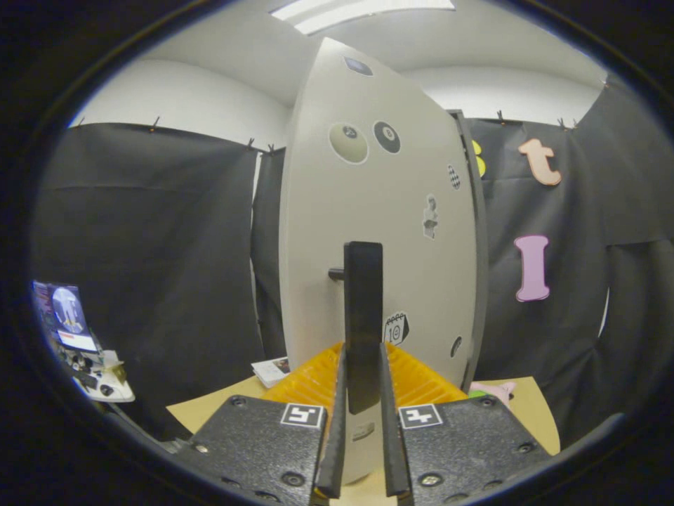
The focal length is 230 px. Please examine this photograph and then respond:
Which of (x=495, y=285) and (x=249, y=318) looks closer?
(x=495, y=285)

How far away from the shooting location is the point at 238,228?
1.190m

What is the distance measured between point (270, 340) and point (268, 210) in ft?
2.777

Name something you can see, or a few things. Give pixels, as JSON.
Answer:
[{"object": "tan floor mat", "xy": [531, 408]}, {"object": "small screen", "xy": [64, 315]}, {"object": "door handle", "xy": [363, 315]}, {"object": "orange ribbed tray", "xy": [423, 379]}, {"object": "shoe cabinet door", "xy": [377, 211]}]

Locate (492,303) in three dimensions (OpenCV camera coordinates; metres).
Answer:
(0.668, 0.247, 0.810)

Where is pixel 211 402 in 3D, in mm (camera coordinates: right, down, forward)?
(-501, 626, 588)

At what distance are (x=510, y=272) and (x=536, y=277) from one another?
0.132 m

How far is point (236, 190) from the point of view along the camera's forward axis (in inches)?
46.91

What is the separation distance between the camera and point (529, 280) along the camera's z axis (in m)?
0.719

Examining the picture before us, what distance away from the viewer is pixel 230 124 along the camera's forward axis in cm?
154.5

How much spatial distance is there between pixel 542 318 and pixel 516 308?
0.519ft

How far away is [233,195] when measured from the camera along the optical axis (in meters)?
1.177

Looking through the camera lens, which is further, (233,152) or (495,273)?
(233,152)

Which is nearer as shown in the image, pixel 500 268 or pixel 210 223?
pixel 500 268

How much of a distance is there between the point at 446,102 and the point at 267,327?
81.29 inches

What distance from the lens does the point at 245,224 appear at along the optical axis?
1221 mm

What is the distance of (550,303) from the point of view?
2.153 feet

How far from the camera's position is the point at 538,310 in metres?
0.689
